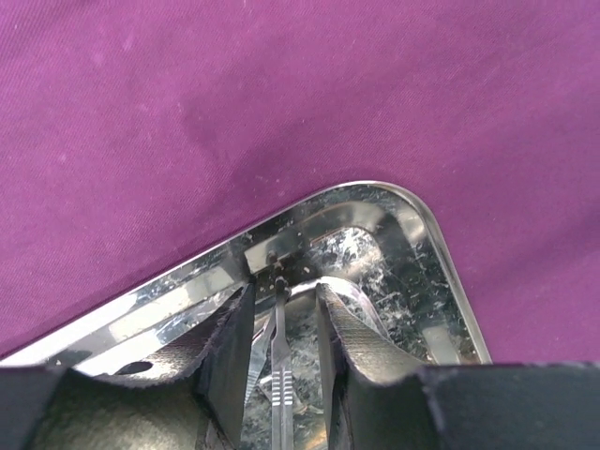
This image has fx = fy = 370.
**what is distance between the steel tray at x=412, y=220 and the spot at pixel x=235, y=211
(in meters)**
0.068

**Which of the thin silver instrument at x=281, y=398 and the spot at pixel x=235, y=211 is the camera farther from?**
thin silver instrument at x=281, y=398

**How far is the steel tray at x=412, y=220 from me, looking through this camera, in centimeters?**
14.2

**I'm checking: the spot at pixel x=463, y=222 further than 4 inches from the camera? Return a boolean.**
true

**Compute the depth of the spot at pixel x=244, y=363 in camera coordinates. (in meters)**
0.113

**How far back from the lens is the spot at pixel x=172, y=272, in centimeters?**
14.1

